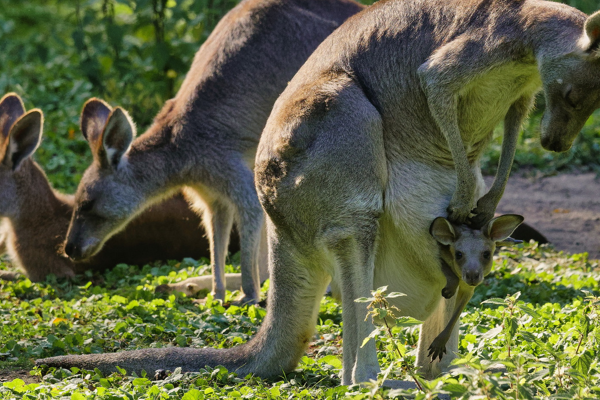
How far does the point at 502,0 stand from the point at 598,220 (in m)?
6.95

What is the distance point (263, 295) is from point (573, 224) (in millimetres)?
3530

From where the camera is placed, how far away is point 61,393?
26.8ft

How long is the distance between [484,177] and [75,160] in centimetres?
398

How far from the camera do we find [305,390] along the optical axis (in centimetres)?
837

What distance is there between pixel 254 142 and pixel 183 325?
94.2 inches

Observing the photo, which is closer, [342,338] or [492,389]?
[492,389]

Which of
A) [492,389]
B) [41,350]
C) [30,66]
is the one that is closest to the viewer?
[492,389]

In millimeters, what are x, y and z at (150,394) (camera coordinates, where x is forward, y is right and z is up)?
(8095, -660, -858)

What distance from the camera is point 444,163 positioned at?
335 inches

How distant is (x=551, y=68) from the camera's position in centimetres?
744

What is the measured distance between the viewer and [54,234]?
13.3 m

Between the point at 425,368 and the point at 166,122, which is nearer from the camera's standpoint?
the point at 425,368

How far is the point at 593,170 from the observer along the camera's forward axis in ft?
56.7

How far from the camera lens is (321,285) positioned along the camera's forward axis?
8.67 metres

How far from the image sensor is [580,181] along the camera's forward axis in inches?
658

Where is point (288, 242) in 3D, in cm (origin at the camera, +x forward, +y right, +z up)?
(852, -5, -20)

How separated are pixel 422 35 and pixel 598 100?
114 centimetres

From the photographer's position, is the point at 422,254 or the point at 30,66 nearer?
the point at 422,254

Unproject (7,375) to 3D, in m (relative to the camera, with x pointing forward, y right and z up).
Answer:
(9.29, -1.47, -0.89)

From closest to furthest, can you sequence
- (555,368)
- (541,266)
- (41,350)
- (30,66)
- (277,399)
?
1. (555,368)
2. (277,399)
3. (41,350)
4. (541,266)
5. (30,66)

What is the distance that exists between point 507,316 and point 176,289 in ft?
18.7

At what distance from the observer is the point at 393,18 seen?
338 inches
